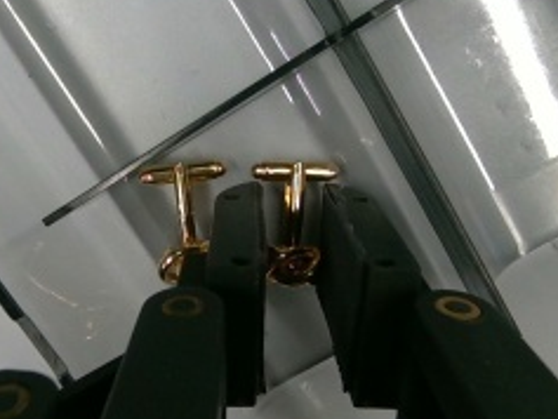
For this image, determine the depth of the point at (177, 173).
10.5 cm or so.
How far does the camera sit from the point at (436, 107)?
Its depth is about 10.6 cm.
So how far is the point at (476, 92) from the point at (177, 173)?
It's about 6.3 cm.
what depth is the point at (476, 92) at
Close to 10.6 cm.
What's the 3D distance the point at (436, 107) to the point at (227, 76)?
About 4.3 cm.
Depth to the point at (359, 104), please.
The point at (359, 104) sits about 10.5 cm away.
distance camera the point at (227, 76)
10.3 cm or so.
